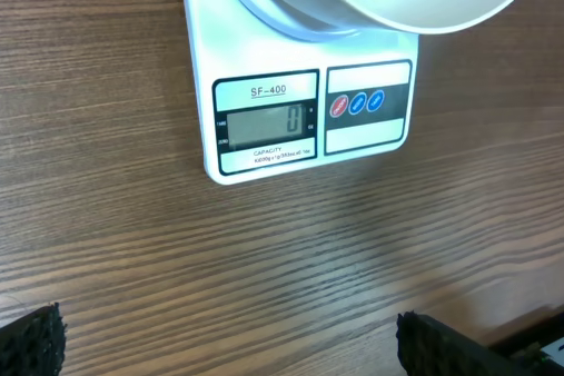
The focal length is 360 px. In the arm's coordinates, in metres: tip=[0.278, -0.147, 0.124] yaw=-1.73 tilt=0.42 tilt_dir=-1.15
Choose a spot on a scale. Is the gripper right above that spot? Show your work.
Scale: at (304, 82)
Where the gripper would land: (159, 207)
Offset right in the image ≈ 0.084 m
Offset up in the image ≈ 0.075 m
Image right, in the arm's axes = (cos(yaw), sin(yaw)) = (cos(-1.73), sin(-1.73)) = (-0.159, -0.987)
Image up, in the arm's axes = (-sin(yaw), cos(yaw)) = (0.987, -0.159)
Move = offset right × image right + offset up × image up = 0.084 × (-0.159, -0.987) + 0.075 × (0.987, -0.159) = (0.061, -0.095) m
Target = tip + move = (0.278, -0.147) + (0.061, -0.095) = (0.339, -0.242) m
Length of the move = √(0.061² + (-0.095)²) = 0.113 m
Lined up (within 0.02 m)? 0.113 ≥ 0.02, so no
